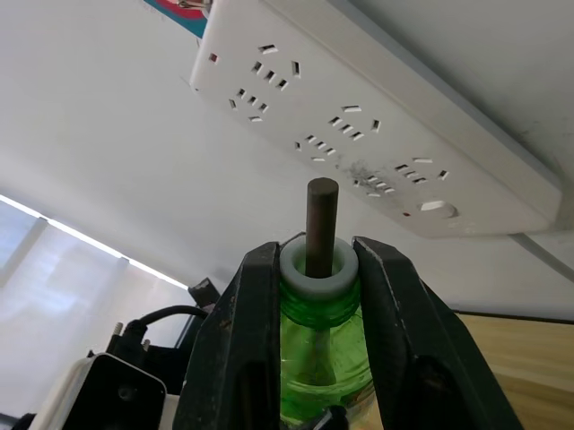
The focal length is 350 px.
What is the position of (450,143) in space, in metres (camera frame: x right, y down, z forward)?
(0.067, -0.030, 0.142)

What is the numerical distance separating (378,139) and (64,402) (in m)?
0.170

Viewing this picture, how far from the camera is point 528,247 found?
0.232 metres

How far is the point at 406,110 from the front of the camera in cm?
13.5

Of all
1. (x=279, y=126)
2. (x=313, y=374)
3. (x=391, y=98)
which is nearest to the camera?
(x=313, y=374)

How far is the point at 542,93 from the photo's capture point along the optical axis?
5.06 inches

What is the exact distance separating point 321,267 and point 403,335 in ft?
0.101

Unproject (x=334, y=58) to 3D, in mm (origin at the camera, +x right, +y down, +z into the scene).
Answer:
(17, -57, 124)

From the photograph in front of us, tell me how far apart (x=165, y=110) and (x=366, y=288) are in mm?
261

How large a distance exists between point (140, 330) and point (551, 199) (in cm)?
21.0

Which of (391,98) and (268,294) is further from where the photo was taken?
(391,98)

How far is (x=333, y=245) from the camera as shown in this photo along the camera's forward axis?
90mm

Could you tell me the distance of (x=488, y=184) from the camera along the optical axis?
0.509 feet

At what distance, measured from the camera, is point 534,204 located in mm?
159

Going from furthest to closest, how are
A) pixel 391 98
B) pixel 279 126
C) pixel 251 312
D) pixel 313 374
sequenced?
pixel 279 126
pixel 391 98
pixel 313 374
pixel 251 312

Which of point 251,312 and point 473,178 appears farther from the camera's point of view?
point 473,178

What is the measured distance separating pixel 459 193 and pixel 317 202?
0.387 ft

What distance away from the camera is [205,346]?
0.065m

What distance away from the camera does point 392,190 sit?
19.5 centimetres

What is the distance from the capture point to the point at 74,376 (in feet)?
0.474

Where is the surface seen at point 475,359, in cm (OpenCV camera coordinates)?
(3.3, 2.5, 6.1)

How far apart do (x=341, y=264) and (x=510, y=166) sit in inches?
4.07

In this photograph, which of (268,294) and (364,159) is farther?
(364,159)
